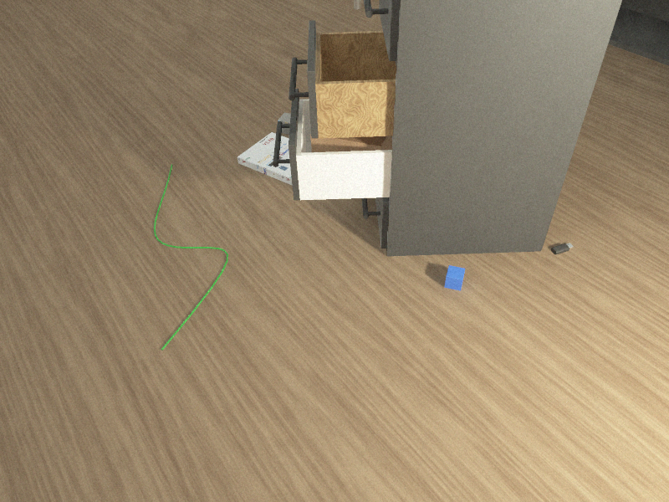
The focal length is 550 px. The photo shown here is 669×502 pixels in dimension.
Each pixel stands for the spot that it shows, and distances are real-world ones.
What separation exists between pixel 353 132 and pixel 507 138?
0.26 meters

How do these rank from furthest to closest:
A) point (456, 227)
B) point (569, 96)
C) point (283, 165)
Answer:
point (283, 165) > point (456, 227) > point (569, 96)

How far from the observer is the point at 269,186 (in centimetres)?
131.8

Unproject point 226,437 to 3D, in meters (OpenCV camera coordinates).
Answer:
(-0.168, 0.289, 0.856)

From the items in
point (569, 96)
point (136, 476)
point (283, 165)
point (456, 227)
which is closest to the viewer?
point (136, 476)

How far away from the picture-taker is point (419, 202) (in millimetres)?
1038

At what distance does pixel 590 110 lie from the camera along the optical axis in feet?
5.01

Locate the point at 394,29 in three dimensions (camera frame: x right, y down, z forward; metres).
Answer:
(0.089, -0.331, 0.824)

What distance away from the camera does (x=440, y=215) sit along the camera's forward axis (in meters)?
1.06

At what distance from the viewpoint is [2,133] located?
1526mm

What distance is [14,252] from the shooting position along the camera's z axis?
3.854 ft

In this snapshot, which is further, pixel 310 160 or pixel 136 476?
pixel 310 160

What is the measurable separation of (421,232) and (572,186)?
1.456 feet

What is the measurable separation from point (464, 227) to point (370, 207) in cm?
24.7

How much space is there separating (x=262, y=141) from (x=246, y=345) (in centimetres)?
63.2

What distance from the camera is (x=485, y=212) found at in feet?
3.47

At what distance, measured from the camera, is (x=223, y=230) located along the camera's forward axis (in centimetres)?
120.7

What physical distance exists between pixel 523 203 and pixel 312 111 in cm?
44.0

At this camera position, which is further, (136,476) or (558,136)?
(558,136)

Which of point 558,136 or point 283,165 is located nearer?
point 558,136

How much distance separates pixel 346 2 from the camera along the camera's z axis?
2170 mm

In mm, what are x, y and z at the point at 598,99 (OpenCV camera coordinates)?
(751, -430, 1569)

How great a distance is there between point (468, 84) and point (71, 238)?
884 millimetres
